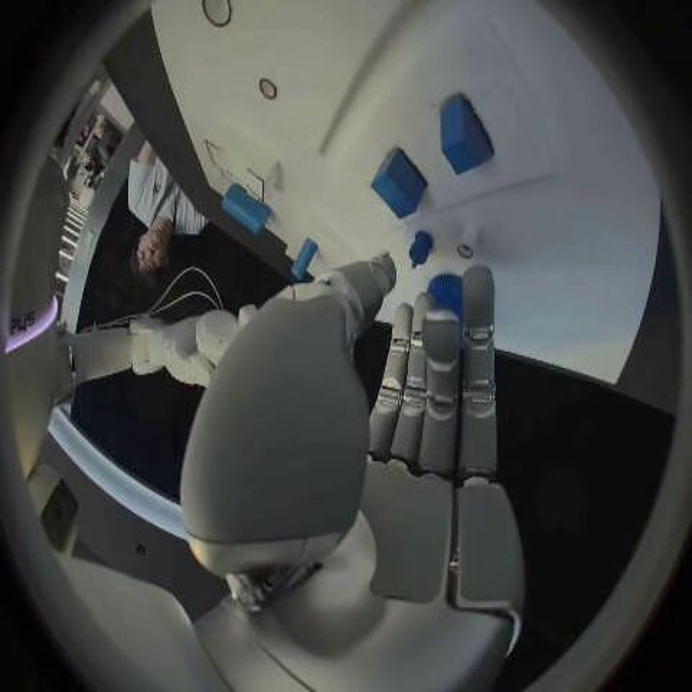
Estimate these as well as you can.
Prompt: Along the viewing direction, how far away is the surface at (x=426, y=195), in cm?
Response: approximately 8.8 centimeters

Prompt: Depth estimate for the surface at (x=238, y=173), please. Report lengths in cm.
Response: approximately 13.8 centimeters

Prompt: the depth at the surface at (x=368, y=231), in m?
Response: approximately 0.148 meters

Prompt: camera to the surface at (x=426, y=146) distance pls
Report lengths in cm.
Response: approximately 6.5 centimeters

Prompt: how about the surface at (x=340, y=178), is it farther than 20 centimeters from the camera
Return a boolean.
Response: false

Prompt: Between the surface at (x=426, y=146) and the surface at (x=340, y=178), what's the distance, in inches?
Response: approximately 2.5 inches

